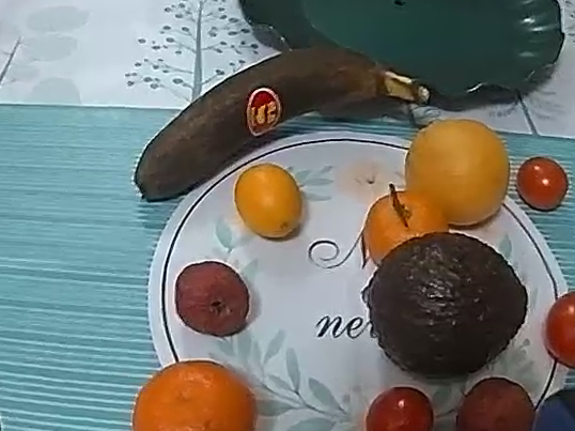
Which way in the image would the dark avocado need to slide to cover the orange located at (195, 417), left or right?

left

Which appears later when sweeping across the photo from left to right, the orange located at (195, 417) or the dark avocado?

the dark avocado

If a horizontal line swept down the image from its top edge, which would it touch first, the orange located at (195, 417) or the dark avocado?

the dark avocado

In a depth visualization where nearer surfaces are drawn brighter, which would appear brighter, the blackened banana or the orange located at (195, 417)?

the orange

